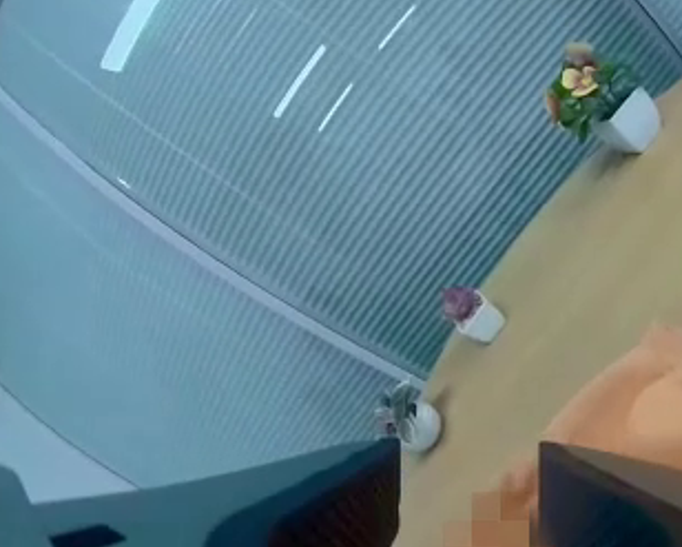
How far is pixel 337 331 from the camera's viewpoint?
826 millimetres

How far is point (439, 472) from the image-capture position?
33.6 centimetres

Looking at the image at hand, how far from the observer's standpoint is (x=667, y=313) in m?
0.163

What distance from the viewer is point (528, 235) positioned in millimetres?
462

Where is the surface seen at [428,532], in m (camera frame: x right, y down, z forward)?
(0.070, 0.273, 0.292)

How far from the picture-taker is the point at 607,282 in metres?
0.245

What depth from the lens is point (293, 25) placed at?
2.084ft

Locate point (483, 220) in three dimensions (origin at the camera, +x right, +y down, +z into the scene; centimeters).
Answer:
(30.8, -12.2, 68.8)

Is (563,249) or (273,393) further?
(273,393)

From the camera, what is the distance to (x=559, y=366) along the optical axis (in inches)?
9.92

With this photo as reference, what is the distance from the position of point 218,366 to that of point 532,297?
0.815 metres

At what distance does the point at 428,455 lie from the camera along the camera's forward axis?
380mm

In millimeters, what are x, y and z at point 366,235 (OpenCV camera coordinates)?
(54, -83, 752)

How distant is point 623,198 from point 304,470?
15.95 inches

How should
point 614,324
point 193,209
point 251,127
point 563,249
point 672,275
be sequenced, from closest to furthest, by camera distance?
point 672,275 < point 614,324 < point 563,249 < point 251,127 < point 193,209

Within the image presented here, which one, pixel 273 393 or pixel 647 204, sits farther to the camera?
pixel 273 393

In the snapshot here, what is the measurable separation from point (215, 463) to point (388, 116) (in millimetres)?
1128

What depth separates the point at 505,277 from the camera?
1.490ft

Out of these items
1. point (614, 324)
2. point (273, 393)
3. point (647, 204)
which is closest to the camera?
point (614, 324)

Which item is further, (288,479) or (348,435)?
(348,435)

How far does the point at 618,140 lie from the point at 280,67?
0.652 meters

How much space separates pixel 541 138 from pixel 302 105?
0.515 metres

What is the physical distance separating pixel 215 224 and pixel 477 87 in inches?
25.48
